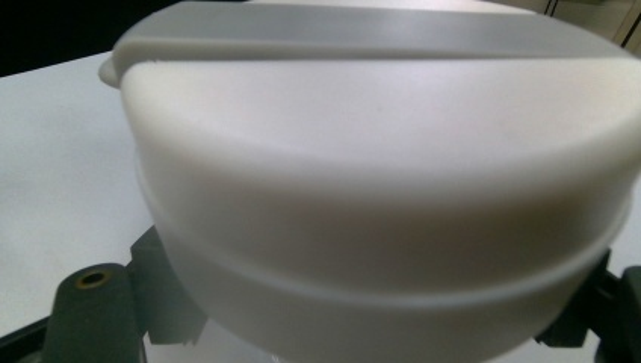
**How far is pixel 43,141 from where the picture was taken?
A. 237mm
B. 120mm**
A

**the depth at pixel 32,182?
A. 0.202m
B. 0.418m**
A

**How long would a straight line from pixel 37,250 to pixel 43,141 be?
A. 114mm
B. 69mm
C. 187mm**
A

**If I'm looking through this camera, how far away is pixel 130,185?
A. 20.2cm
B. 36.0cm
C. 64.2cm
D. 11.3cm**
A

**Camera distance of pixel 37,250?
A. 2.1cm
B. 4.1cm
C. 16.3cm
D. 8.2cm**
C

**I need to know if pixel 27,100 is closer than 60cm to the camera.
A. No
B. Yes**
B

